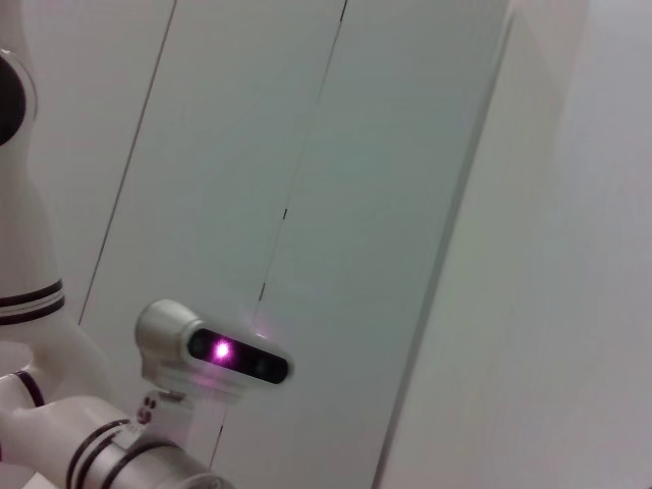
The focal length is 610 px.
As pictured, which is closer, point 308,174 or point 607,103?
point 607,103

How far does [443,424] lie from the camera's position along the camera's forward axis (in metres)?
1.208

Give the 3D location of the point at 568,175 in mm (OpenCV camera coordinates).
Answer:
(352, -107, 927)

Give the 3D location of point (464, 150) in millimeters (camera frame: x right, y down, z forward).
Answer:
(309, -230, 1461)

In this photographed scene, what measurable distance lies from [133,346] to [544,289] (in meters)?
0.942

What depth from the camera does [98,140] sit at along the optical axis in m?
1.426

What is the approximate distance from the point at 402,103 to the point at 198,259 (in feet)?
1.977

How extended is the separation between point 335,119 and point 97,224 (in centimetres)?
60.2

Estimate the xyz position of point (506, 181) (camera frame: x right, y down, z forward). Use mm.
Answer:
(347, -131, 1238)

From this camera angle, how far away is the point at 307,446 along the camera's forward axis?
4.763ft

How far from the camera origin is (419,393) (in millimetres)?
1380

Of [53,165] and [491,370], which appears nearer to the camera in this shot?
[491,370]

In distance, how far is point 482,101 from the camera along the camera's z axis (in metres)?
1.456

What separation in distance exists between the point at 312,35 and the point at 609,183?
843 millimetres

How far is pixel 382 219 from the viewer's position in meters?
1.456

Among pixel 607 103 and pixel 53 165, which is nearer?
pixel 607 103

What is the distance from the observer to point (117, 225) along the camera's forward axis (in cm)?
143.0

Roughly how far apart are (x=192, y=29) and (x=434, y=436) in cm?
104.2

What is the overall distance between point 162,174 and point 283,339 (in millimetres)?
476

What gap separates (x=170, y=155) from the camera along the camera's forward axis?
1.431 m

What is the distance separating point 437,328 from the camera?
1.384 metres
